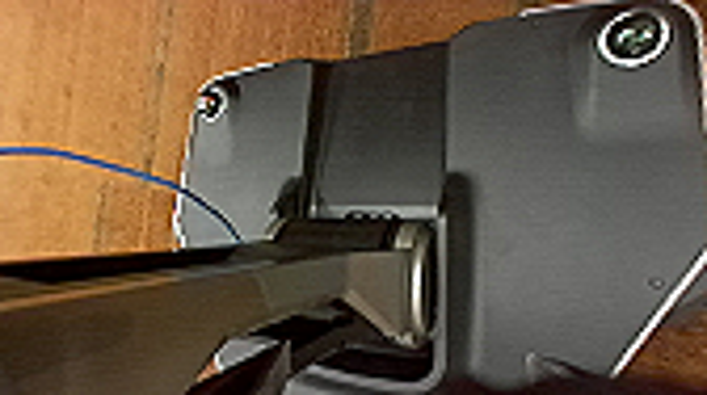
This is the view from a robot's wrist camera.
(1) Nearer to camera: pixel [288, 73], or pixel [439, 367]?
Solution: Between pixel [439, 367] and pixel [288, 73], the nearer to the camera turns out to be pixel [439, 367].
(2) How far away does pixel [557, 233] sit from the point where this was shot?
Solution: The estimated depth of pixel [557, 233] from the camera is 14.6 in.
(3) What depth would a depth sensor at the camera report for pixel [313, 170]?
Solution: From where the picture was taken, pixel [313, 170] is about 21.0 in away.
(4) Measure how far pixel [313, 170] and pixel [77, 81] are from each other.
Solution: The distance separating pixel [313, 170] and pixel [77, 81] is roughly 46.2 in.
